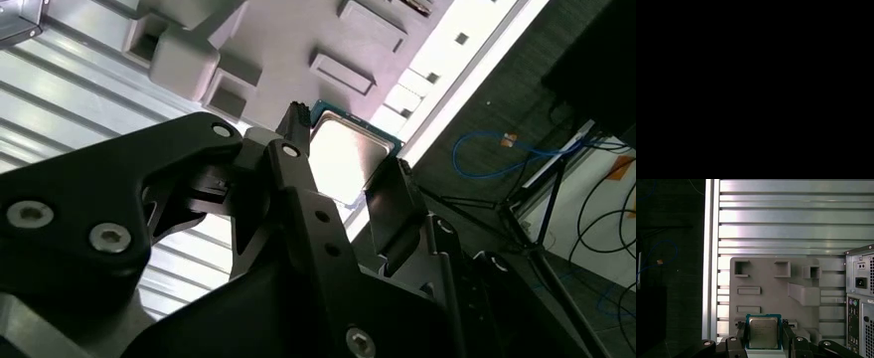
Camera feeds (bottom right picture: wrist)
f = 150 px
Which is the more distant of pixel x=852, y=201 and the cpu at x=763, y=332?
pixel x=852, y=201
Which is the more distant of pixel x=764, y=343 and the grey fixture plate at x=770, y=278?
grey fixture plate at x=770, y=278
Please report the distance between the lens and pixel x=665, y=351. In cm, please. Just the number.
120
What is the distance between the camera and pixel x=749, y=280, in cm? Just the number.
36
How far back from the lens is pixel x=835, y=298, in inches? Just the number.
14
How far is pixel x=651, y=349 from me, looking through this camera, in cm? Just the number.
120
